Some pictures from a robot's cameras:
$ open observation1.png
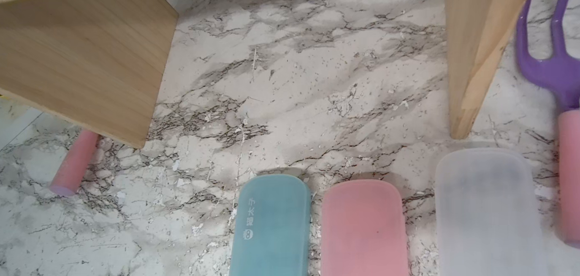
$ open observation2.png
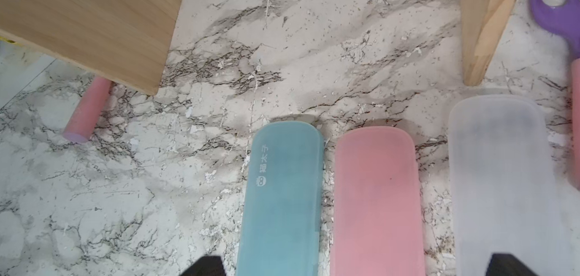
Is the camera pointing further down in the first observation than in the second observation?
no
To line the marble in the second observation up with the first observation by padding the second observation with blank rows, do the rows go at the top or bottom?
top
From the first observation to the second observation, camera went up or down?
down
